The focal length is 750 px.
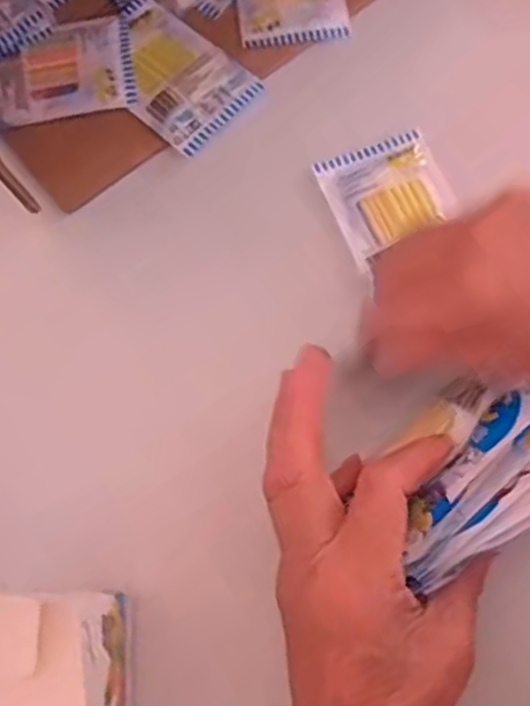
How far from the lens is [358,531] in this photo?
286mm

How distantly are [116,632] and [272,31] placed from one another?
0.333 metres

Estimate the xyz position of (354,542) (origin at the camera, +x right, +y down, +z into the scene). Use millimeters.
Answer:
(34, 71, 285)

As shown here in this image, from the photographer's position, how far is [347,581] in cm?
28.4

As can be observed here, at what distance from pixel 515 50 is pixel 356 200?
19.1 cm

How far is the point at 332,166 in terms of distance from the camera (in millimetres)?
409

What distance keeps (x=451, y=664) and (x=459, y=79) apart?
1.239 ft

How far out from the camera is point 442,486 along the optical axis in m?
0.306

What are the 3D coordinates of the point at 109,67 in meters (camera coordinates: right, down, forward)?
(-0.090, -0.165, 0.426)

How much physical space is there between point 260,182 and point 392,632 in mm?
249

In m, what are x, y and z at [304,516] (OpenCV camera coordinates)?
(0.016, 0.064, 0.303)

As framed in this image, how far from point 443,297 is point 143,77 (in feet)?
0.785

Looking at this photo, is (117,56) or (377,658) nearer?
(377,658)

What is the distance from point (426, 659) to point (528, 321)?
13.3 centimetres

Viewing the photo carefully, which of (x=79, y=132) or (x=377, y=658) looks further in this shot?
(x=79, y=132)

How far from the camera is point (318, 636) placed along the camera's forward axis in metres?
0.296

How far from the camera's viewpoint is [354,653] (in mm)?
283

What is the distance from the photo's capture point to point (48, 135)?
1.389 ft

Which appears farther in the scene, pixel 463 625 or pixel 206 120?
pixel 206 120

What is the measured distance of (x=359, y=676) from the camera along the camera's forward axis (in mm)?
282

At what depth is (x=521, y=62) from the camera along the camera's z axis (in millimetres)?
489
